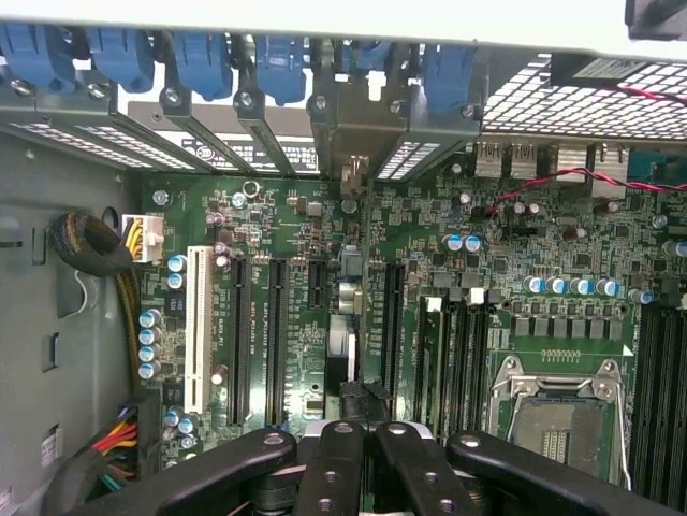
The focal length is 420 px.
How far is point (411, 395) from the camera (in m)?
0.231
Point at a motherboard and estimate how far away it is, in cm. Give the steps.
Location: (487, 306)
Edges: (143, 303), (640, 323)
Size in pixels = sqrt((640 - 143)^2 + (323 - 303)^2) = 497 px
Actual size: about 27.3 cm
Depth = focal length * actual size / size in pixels = 420 * 27.3 / 497 = 23.1 cm
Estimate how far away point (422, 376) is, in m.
0.230
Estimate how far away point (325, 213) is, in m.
0.227
